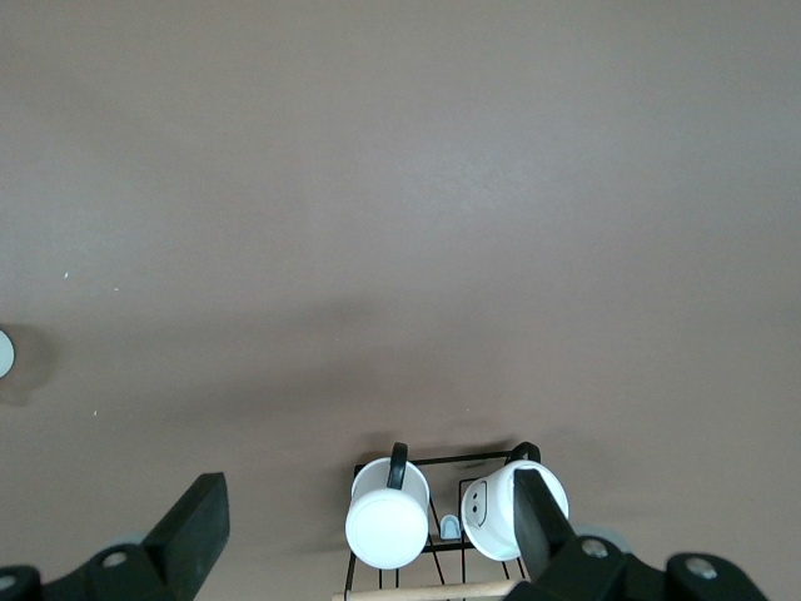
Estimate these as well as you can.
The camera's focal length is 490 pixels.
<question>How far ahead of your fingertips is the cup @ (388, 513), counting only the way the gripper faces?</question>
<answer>0.316 metres</answer>
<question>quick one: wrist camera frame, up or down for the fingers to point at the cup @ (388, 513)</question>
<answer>down</answer>
